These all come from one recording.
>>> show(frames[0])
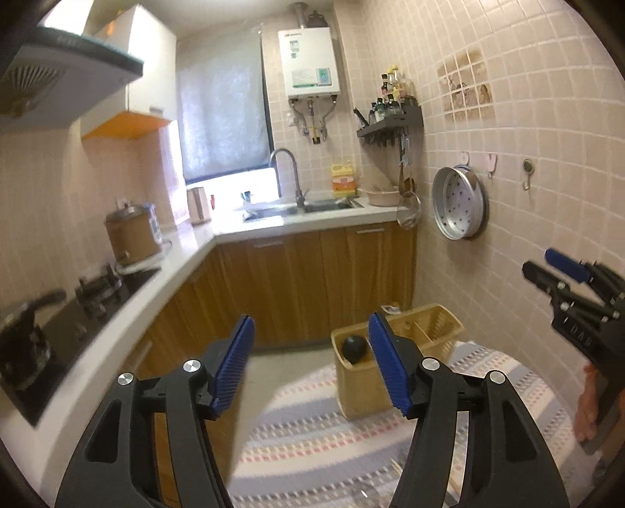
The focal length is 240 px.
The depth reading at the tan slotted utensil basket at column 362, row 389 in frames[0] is 28.7 cm.
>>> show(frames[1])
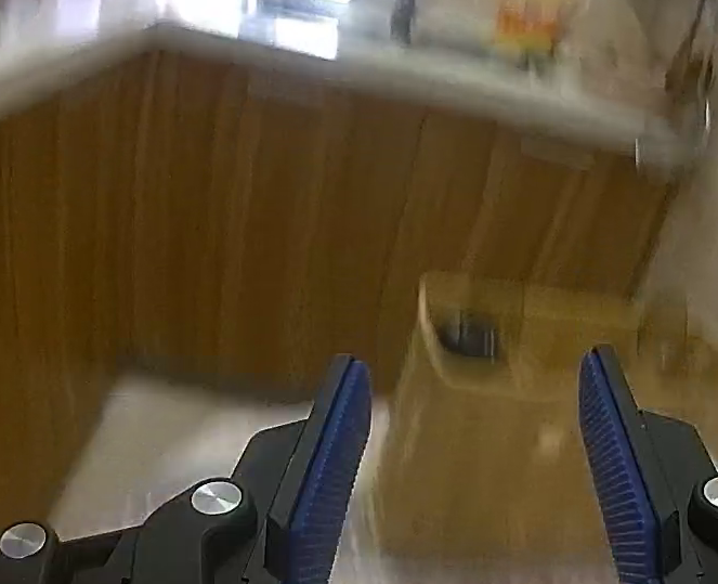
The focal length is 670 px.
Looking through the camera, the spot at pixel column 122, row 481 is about 123.6 cm away.
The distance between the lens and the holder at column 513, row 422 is 30.5 cm.
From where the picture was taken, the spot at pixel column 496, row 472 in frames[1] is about 32.7 cm away.
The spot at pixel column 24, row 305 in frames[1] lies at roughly 88.9 cm from the camera.
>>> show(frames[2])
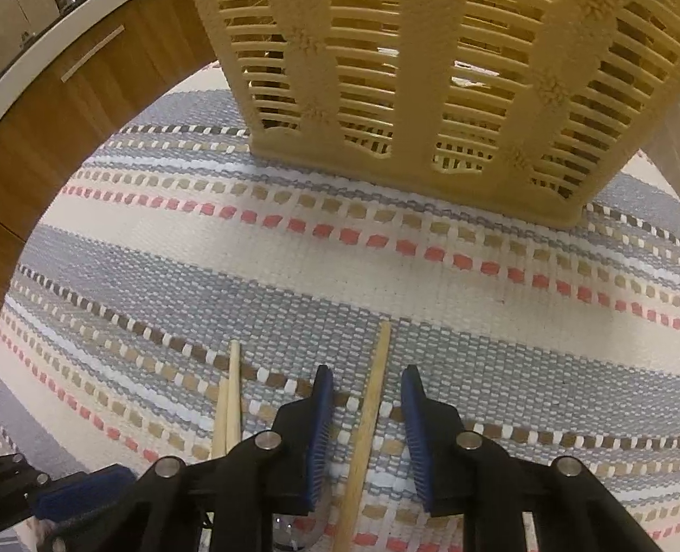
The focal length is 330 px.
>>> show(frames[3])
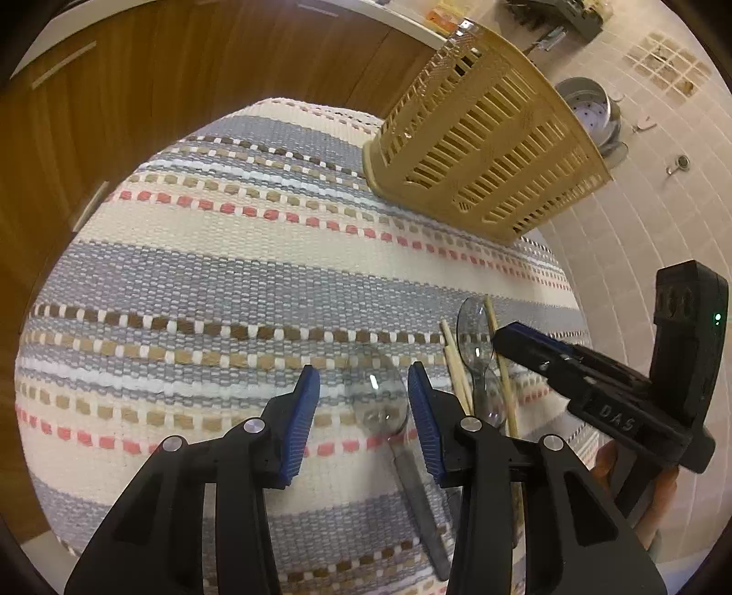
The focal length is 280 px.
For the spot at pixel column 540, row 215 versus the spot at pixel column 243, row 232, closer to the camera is the spot at pixel column 243, row 232.
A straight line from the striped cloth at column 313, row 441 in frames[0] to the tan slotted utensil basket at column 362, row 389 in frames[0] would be 12.2 cm long.
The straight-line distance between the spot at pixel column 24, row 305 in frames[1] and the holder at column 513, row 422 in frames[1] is 81.2 cm.
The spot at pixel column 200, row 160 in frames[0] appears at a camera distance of 146.9 cm.
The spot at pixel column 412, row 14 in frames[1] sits 142.6 cm from the camera.
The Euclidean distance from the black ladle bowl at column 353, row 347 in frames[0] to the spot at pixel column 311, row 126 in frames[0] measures 150.1 cm.
